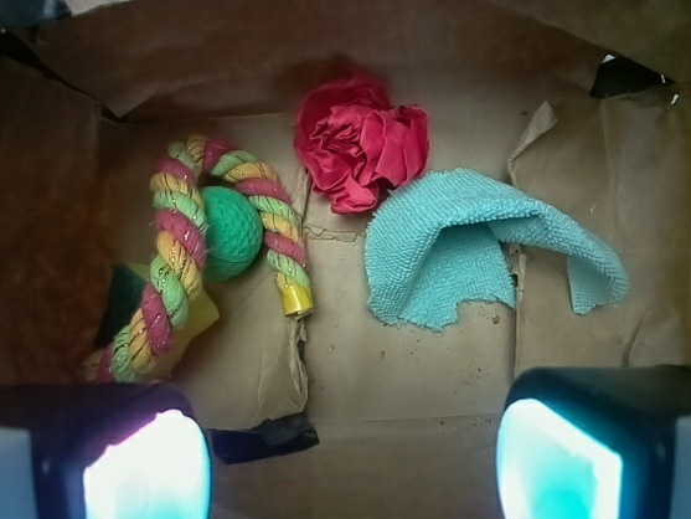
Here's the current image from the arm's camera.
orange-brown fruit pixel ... not found
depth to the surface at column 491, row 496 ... 19.1 cm
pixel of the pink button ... no pink button in this image
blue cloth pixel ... column 457, row 247
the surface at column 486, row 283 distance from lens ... 20.1 cm
